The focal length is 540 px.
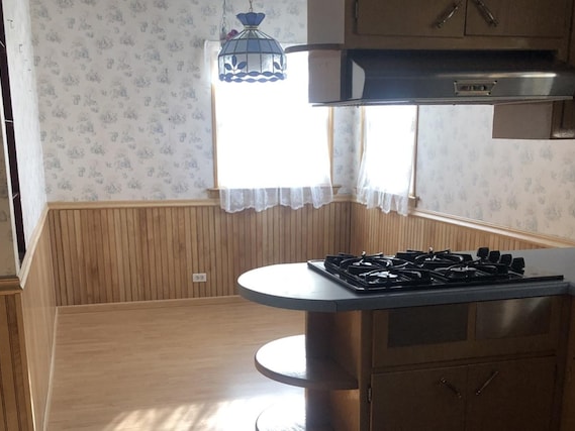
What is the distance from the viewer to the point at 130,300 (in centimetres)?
491

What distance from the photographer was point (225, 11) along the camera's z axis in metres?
4.74

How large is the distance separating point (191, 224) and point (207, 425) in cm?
232

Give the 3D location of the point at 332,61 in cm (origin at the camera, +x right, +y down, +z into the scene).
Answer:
(18, -60, 212)

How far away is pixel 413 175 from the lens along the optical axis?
173 inches

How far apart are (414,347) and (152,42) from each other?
363 cm

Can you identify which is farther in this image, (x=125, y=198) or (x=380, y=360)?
(x=125, y=198)

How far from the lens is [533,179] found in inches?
127

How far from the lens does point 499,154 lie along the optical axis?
3.48 metres

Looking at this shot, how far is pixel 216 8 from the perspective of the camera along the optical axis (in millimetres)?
4717

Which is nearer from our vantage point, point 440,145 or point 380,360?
point 380,360

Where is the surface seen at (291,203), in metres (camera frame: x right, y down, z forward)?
(0.04, -0.11, 5.14)

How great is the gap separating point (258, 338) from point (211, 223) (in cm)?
130

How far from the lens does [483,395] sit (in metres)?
2.18

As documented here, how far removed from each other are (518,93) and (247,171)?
3.13m

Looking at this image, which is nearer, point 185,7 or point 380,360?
point 380,360

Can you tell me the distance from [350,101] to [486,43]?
24.8 inches

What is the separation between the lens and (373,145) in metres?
4.89

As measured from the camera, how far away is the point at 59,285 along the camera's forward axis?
4738 mm

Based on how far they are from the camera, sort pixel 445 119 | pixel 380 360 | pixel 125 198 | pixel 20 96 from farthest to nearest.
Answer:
pixel 125 198 > pixel 445 119 > pixel 20 96 > pixel 380 360

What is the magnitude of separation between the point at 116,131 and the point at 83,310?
1.60m

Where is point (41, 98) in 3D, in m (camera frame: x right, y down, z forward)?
(-2.03, -0.97, 4.48)

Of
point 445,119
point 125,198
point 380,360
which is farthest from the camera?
point 125,198
